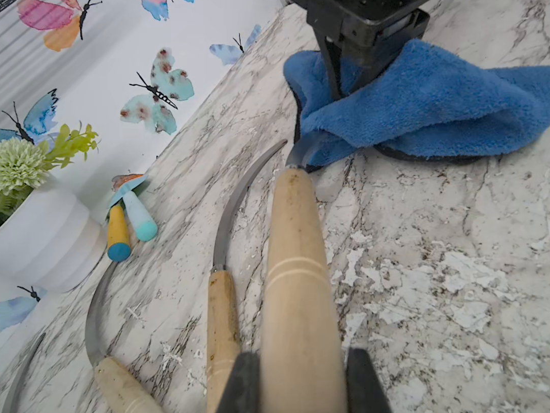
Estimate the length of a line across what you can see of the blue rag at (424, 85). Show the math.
True size: about 8.0 cm
Edge pixels: (421, 41), (430, 159)
Size in pixels = sqrt((430 - 421)^2 + (159 - 41)^2) = 118 px
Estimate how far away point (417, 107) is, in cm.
21.0
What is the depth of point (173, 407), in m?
0.247
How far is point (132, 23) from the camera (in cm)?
57.4
